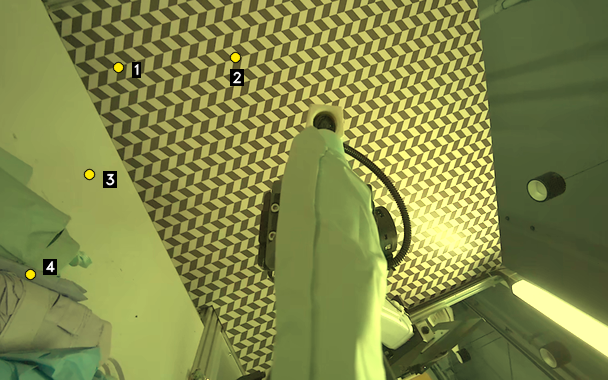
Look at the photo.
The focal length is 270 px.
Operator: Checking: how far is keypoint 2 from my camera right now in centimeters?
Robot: 62.0
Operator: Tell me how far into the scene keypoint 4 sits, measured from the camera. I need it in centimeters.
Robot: 27.3
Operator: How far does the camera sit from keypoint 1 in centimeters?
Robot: 57.9
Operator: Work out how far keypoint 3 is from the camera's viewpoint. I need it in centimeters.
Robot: 46.6
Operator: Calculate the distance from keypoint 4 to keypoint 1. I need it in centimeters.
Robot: 45.8
